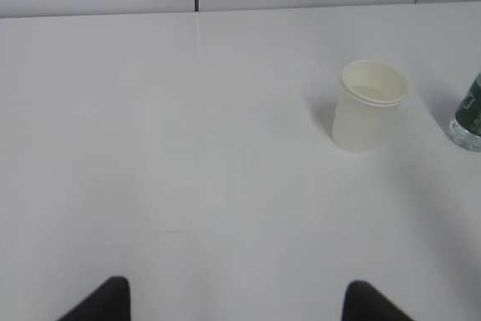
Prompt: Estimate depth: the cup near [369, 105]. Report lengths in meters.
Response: Approx. 0.426 m

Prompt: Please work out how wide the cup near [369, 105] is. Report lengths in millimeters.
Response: Approx. 59 mm

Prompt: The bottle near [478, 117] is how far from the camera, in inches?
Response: Approx. 18.6 in

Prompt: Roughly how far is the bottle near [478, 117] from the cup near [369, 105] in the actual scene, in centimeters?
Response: Approx. 14.4 cm

